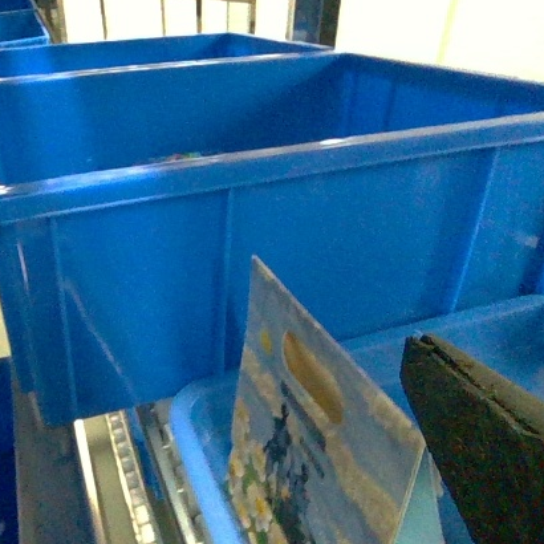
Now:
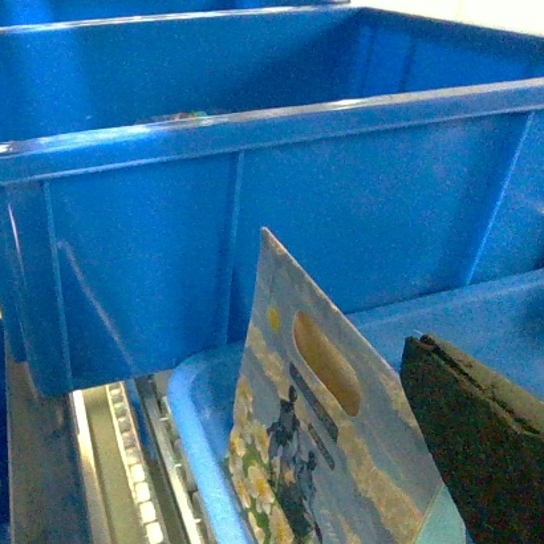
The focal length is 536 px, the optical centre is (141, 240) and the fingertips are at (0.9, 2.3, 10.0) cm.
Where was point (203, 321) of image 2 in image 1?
[201, 351]
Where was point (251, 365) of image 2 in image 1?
[247, 387]
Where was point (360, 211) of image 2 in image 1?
[346, 243]
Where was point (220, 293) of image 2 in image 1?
[217, 325]
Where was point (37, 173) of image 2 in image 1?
[44, 211]
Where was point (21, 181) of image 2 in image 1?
[29, 218]
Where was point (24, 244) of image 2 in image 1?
[32, 278]
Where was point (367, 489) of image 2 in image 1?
[353, 493]
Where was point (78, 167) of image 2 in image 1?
[82, 205]
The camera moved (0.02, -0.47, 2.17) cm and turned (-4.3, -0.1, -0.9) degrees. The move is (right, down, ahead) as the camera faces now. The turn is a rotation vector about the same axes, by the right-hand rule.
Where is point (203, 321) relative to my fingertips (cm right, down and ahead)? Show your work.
Same point in image 1: (201, 351)
Lens distortion: small, but the shift is too small to rely on once the turn is undone
Depth by eye ≈ 33.6 cm
Right of the camera = (x - centre x) · depth / focal length = (203 - 141) · 33.6 / 536 = 3.9 cm
Down from the camera = (y - centre y) · depth / focal length = (321 - 240) · 33.6 / 536 = 5.1 cm
From the fingertips = (right, down, depth) - fingertips = (3.9, 5.1, 33.6) - (0.9, 2.3, 10.0) = (3.0, 2.8, 23.6) cm
If I closed now, would that point be between the fingertips? no
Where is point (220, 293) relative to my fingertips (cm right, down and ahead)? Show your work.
Same point in image 1: (217, 325)
Lens distortion: small
Without the rotation = (217, 325) rotated by (4.3, 0.1, 0.9) degrees = (216, 285)
Parallax in y = 285 - 293 = -8 px, too small to triangulate
Depth by eye ≈ 32.7 cm
Right of the camera = (x - centre x) · depth / focal length = (220 - 141) · 32.7 / 536 = 4.8 cm
Down from the camera = (y - centre y) · depth / focal length = (293 - 240) · 32.7 / 536 = 3.2 cm
From the fingertips = (right, down, depth) - fingertips = (4.8, 3.2, 32.7) - (0.9, 2.3, 10.0) = (3.9, 0.9, 22.7) cm
If I closed now, would that point be between the fingertips? no
